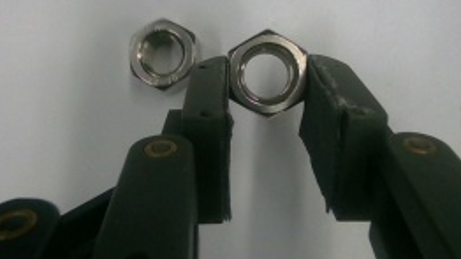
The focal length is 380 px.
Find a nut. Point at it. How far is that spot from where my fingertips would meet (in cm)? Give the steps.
Where the fingertips would meet: pixel (270, 122), depth ≈ 11.2 cm
Nut: pixel (268, 43), depth ≈ 10.9 cm
Forward = object depth - fingertip depth = 10.9 - 11.2 = -0.3 cm
Right of the fingertips ≈ -0.1 cm
Down from the fingertips ≈ -2.3 cm
Straight-line distance = √(forward² + right² + down²) = √((-0.3)² + (-0.1)² + (-2.3)²) = 2.3 cm
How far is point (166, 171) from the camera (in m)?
0.067
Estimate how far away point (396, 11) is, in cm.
12.9
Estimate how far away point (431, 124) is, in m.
0.124
